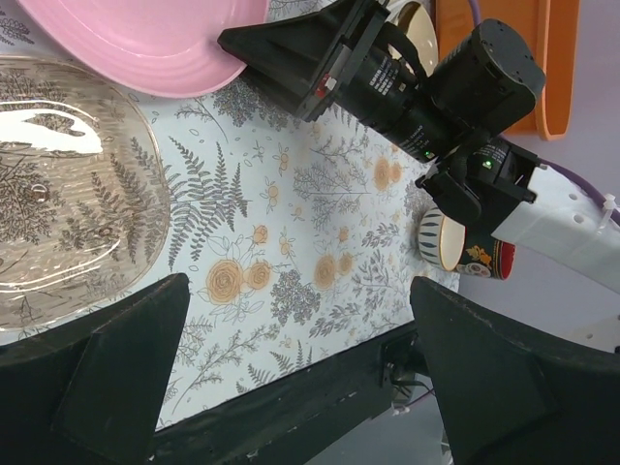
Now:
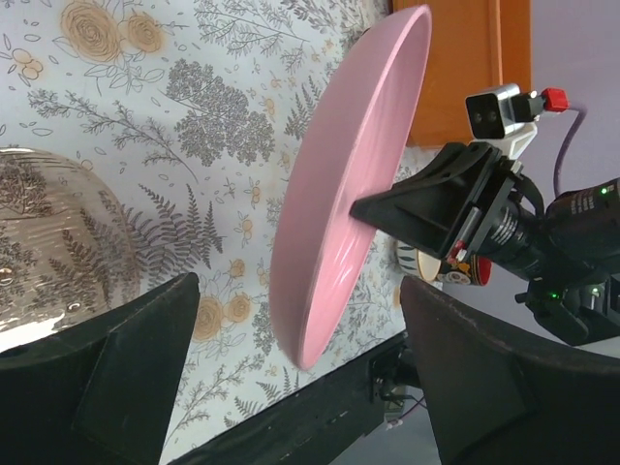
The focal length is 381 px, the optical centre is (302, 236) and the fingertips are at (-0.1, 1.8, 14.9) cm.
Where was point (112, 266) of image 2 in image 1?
[139, 217]
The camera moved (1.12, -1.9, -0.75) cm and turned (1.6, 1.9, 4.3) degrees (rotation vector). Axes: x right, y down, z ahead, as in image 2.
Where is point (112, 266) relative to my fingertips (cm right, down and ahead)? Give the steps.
Same point in image 1: (139, 217)
Lens distortion: small
Without the rotation = (139, 217) rotated by (-1.6, -1.9, -4.3) degrees = (123, 240)
Shift in y = 240 − 266 = -26 px
Pixels from centre = 240 − 236 = 4 px
Depth = (focal length × move down − pixels from centre × move ahead) / shift = (381 × (-1.9) − 4 × (-0.75)) / (-26) = (-723.9 − (-3)) / (-26) = -720.9 / (-26) = 27.7 cm
Right of the camera = (x − centre x) × depth / focal length = (112 − 302) × 27.7 / 381 = -13.8 cm
Down from the camera = (y − centre y) × depth / focal length = (266 − 236) × 27.7 / 381 = 2.2 cm
Offset = (right, down, depth) − fingertips = (-13.8, 2.2, 27.7) − (-0.1, 1.8, 14.9) = (-13.7, 0.4, 12.8) cm
Between the fingers? no
